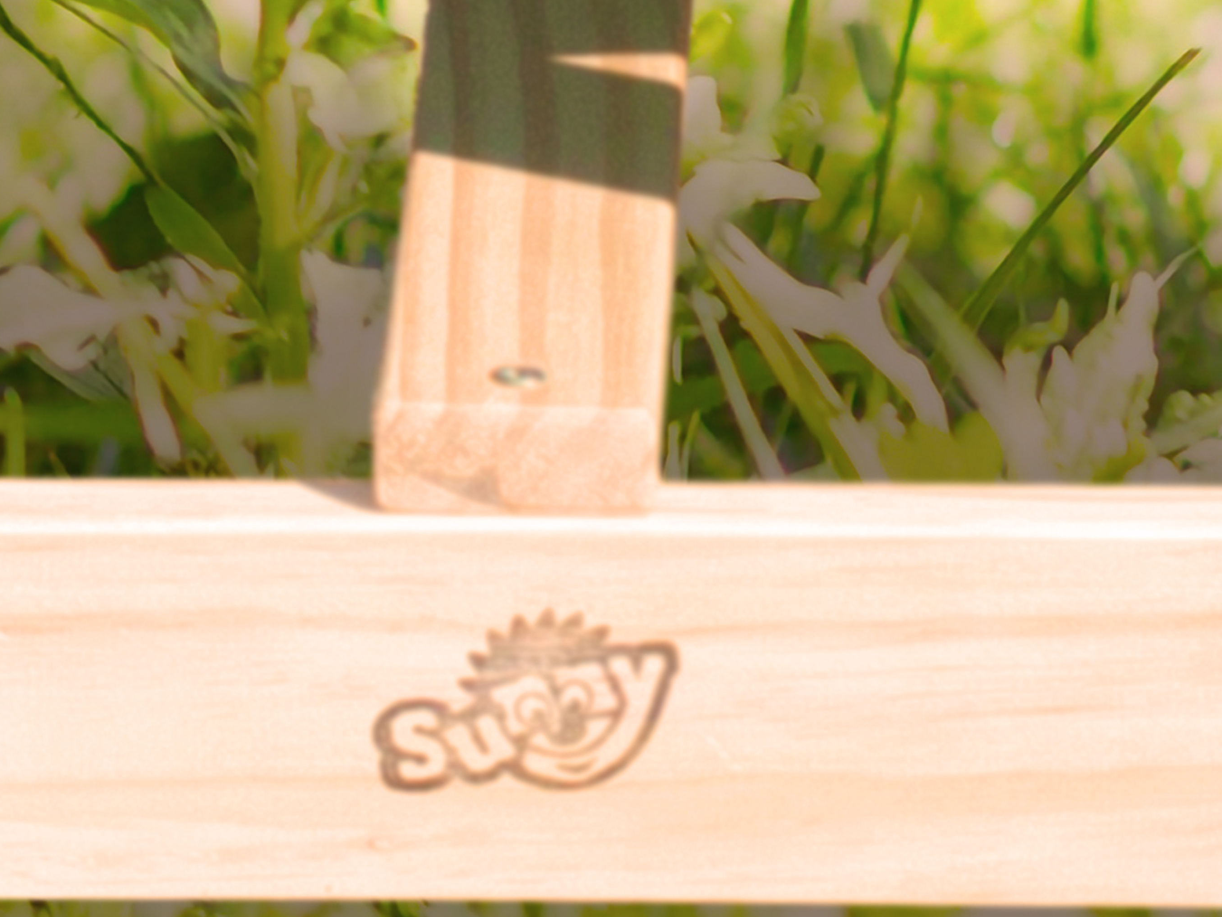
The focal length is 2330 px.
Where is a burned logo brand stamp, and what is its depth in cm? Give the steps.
Pixel: (534, 710)
Endpoints: (380, 756), (675, 669)
Span in the image = √((675 − 380)² + (756 − 669)²) = 308 px
True span ≈ 5.1 cm
Depth = focal length × true span / span in the image = 2330 × 5.1 / 308 = 38.6 cm
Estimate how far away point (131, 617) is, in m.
0.385
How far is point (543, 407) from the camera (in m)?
0.396
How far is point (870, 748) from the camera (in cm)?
38.9
